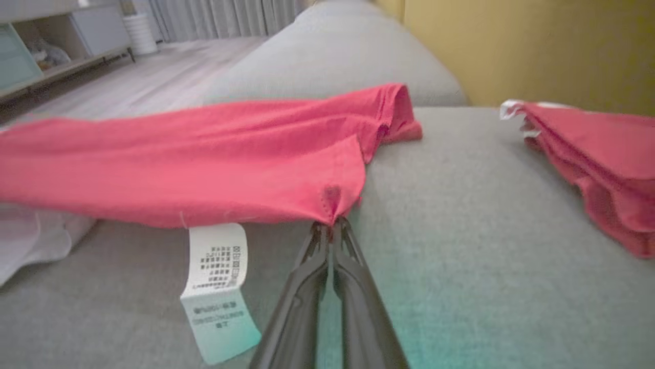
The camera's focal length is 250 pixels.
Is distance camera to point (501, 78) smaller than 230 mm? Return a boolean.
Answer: False
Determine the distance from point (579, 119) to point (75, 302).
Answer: Approximately 352 mm.
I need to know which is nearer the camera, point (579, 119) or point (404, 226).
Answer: Point (404, 226) is closest.
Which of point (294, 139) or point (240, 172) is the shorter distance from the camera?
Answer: Point (240, 172), it seems.
